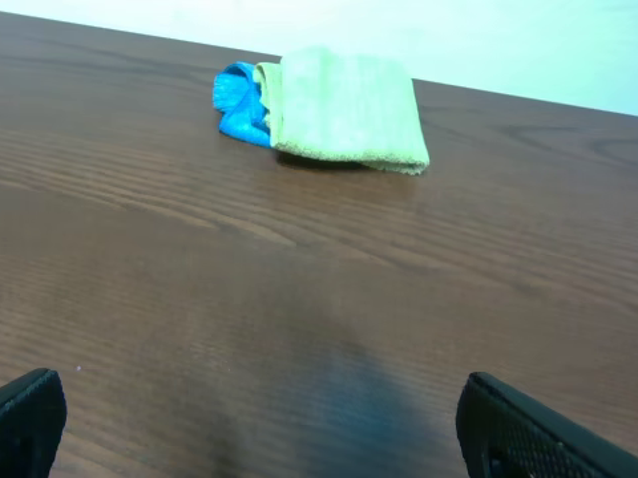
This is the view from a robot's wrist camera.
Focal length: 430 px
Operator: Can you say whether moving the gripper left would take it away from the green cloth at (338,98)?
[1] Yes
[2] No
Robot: [1]
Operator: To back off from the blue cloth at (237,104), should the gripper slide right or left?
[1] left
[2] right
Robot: [2]
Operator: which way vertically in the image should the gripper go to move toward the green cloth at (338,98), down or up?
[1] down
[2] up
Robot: [2]
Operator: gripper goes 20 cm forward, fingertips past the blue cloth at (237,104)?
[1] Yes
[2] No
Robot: [2]
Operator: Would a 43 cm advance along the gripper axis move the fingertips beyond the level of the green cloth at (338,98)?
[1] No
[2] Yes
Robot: [2]
